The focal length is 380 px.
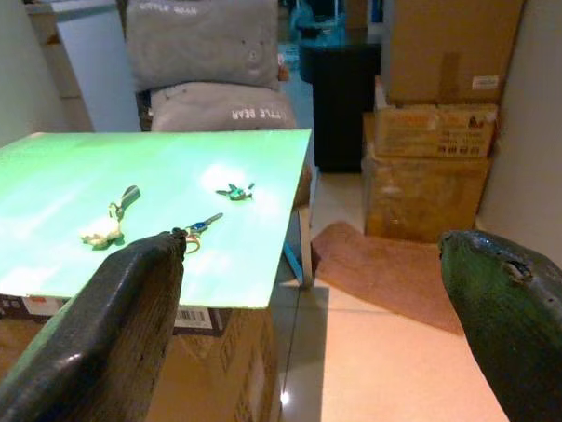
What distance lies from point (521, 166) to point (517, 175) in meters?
0.025

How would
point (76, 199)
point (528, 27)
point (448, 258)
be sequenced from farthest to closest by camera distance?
1. point (528, 27)
2. point (76, 199)
3. point (448, 258)

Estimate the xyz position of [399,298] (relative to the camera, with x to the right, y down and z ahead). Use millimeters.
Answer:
(322, 237, 1009)

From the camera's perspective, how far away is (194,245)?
40.3 cm

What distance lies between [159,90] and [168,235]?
1033 mm

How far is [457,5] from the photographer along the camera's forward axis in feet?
2.929

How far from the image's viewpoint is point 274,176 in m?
0.530

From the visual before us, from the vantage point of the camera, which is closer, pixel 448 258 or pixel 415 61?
pixel 448 258

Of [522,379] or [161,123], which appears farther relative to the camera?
[161,123]

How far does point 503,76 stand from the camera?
0.951 meters

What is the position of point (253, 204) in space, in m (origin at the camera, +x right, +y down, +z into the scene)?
(-0.034, -0.008, 0.466)

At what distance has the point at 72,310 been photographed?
0.212ft

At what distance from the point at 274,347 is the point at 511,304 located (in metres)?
0.823

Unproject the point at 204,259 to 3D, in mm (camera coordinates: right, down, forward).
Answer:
(-78, 49, 382)

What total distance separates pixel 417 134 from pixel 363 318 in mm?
521

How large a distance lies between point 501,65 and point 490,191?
0.333 m

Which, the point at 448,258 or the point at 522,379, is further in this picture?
the point at 448,258

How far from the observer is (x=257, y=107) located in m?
0.994

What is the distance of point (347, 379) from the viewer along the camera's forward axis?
0.852 metres

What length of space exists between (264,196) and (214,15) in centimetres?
71.4

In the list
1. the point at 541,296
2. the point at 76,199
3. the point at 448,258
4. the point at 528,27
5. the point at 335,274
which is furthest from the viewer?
the point at 335,274

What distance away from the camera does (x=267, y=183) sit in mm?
512

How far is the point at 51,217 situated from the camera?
483 millimetres
